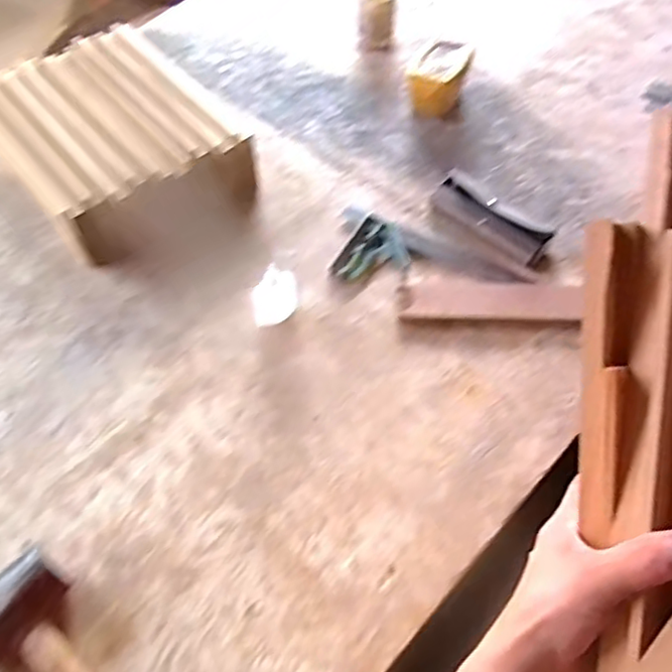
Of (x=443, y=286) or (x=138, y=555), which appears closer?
(x=138, y=555)

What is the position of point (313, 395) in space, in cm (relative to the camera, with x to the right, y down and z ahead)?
(-2.5, 6.7, 71.7)

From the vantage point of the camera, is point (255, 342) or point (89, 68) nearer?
point (255, 342)

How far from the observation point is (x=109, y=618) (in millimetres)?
598

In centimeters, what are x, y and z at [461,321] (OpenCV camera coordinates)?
(14.7, -1.6, 74.9)

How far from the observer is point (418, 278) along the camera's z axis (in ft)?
2.623

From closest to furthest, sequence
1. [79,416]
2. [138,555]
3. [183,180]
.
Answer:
1. [138,555]
2. [79,416]
3. [183,180]

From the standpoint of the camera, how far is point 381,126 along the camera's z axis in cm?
97.5

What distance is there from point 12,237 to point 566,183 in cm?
75.8

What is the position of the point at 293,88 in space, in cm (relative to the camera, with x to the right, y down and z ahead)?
(-6.7, -38.9, 101.5)

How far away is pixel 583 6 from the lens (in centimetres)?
112.4

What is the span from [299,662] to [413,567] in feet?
0.448

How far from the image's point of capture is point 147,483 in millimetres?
666

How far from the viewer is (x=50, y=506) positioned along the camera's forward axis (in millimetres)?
656

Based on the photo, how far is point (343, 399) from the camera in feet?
2.340

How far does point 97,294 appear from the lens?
2.620 ft

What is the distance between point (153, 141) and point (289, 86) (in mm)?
299

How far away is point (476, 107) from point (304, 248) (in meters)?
0.385

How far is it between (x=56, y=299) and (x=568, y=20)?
939mm

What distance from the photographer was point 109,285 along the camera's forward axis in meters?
0.806

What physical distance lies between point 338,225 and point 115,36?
0.438 metres

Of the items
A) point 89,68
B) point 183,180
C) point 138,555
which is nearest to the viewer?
point 138,555
